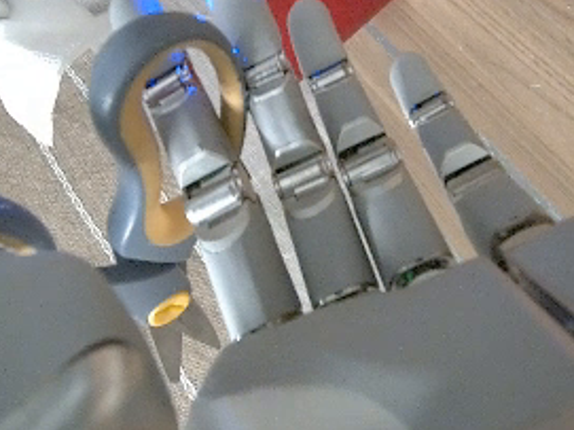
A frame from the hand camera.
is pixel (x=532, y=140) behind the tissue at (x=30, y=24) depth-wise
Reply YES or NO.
NO
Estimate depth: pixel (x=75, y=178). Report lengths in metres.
I'd say 0.763 metres.
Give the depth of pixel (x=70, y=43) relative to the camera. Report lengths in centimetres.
Close to 38.8 centimetres.
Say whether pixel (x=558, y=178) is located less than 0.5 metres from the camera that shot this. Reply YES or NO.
YES
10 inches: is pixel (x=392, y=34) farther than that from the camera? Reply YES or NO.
YES
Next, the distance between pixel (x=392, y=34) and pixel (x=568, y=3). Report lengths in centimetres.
About 19.6 centimetres.
